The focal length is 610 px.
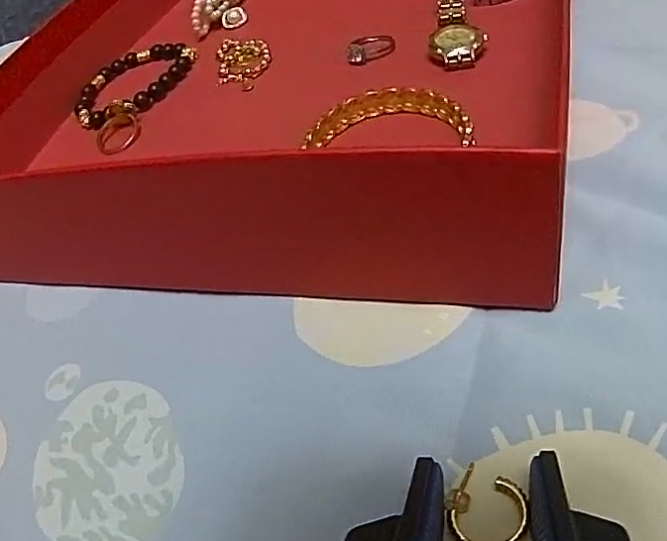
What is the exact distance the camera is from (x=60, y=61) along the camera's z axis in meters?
0.275

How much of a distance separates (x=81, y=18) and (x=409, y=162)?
0.820 ft

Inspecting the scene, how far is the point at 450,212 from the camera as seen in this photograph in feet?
0.419

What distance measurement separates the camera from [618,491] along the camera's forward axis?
0.361 ft

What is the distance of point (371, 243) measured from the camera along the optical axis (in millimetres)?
142

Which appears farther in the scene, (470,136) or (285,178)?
(470,136)

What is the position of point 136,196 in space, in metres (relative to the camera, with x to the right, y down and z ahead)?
(-0.051, -0.019, 0.151)

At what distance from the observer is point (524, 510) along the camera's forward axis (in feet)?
0.372

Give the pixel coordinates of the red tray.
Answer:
(246, 228)

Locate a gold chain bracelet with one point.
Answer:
(389, 119)

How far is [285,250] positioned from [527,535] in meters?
0.088

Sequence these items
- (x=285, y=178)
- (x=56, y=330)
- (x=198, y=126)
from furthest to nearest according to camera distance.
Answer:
1. (x=198, y=126)
2. (x=56, y=330)
3. (x=285, y=178)

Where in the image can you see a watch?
(459, 15)

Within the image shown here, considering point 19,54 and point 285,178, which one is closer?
point 285,178

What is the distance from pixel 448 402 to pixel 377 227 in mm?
43

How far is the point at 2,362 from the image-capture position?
186 millimetres

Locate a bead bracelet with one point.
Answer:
(137, 79)

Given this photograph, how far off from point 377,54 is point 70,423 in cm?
18.2

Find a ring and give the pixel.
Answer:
(372,47)

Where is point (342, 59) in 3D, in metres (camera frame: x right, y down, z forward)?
(0.001, -0.090, 0.252)

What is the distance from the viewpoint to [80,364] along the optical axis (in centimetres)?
17.5

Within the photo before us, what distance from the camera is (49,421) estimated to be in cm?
16.4
